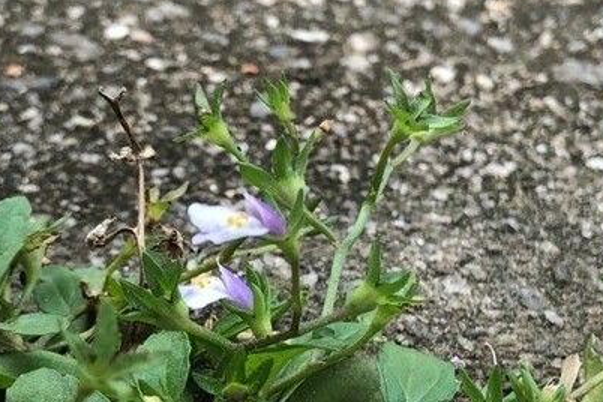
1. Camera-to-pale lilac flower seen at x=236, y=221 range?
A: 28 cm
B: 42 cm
A
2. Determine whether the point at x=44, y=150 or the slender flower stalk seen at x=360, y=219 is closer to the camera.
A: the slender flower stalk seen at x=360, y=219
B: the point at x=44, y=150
A
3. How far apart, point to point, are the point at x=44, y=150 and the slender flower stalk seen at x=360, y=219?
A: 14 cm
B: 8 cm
B
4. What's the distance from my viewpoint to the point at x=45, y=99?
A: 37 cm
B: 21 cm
A
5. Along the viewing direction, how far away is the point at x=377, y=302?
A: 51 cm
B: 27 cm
B
